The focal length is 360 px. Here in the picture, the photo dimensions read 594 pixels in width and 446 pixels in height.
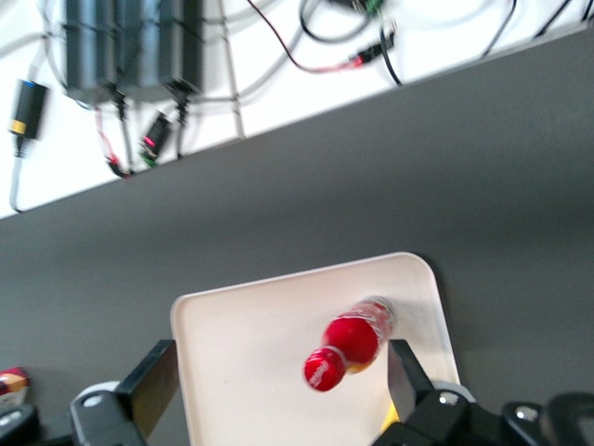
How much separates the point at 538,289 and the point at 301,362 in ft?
0.93

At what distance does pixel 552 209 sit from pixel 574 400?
0.26 metres

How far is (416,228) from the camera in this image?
0.41m

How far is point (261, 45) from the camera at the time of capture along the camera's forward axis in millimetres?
502

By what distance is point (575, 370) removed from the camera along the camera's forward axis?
349mm

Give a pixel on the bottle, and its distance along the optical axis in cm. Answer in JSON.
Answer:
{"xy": [348, 345], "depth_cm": 29.0}

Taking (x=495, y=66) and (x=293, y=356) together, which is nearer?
(x=495, y=66)

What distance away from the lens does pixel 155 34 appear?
1.658 feet

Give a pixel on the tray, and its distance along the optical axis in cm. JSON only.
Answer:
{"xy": [242, 373], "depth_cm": 48.9}

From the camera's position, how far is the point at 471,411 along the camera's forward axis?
91 millimetres

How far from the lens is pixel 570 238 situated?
0.35 m

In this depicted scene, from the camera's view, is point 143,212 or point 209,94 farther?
point 143,212

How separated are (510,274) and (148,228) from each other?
50.1 centimetres

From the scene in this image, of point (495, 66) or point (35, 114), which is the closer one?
point (495, 66)

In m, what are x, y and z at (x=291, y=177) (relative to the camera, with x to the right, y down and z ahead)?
(-0.013, -0.061, 0.472)

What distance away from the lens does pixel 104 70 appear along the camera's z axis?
543mm

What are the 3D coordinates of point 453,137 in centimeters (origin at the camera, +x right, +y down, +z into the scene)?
(17.0, -9.6, 39.9)

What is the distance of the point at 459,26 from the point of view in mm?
403

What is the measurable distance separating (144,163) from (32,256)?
0.32 m
